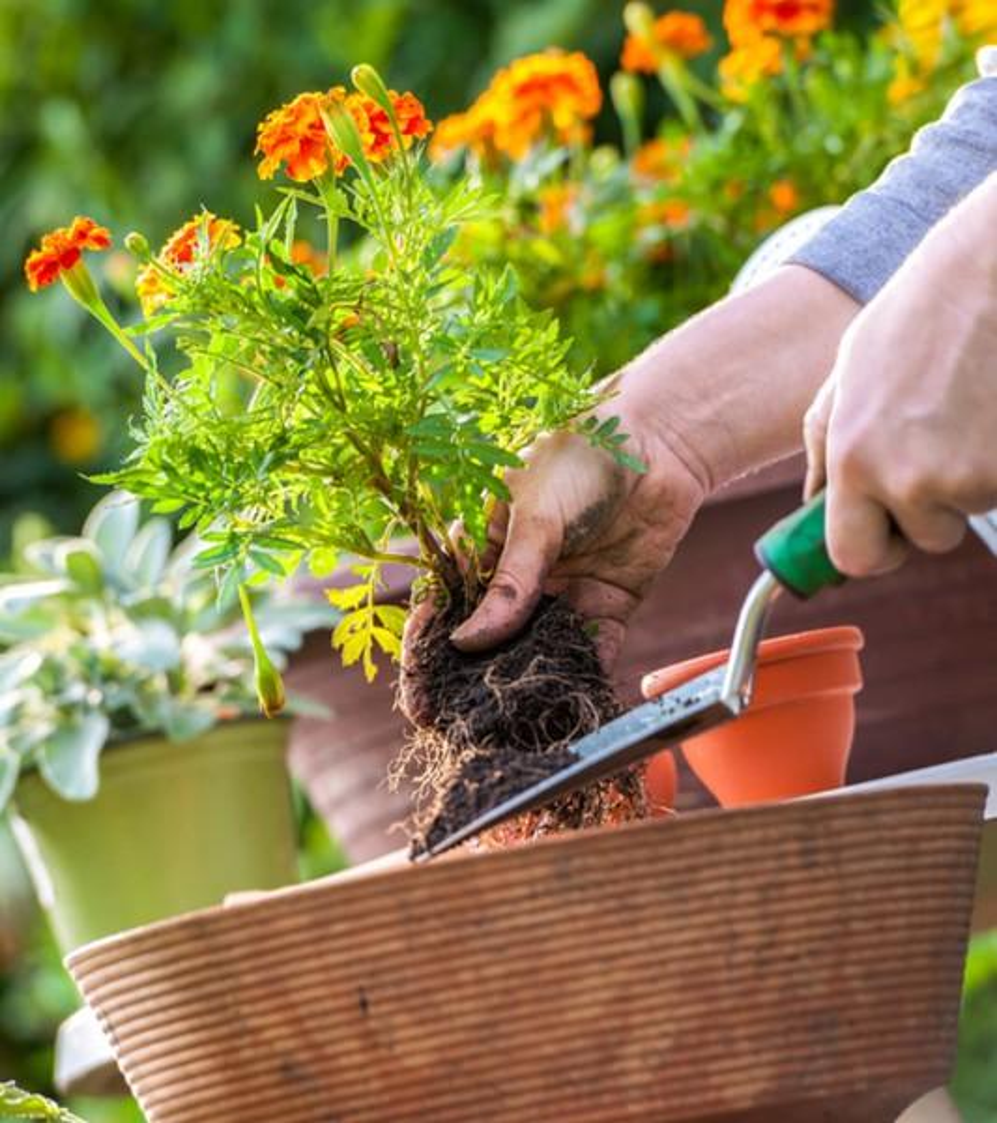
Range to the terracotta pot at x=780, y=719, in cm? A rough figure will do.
136
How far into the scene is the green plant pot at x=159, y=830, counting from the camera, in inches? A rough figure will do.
74
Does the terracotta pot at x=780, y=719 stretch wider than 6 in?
no
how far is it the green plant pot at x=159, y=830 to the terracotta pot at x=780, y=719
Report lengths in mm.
634
